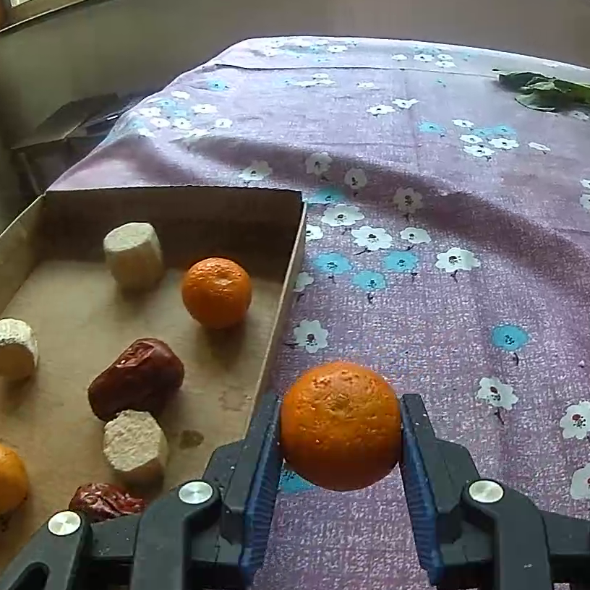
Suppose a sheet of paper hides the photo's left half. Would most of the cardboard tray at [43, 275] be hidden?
Yes.

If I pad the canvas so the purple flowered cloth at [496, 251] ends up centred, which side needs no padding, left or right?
Left.

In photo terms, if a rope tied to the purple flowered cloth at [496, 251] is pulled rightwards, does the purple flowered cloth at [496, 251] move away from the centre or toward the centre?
Away from the centre.

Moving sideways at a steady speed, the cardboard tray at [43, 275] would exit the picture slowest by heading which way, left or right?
Right.

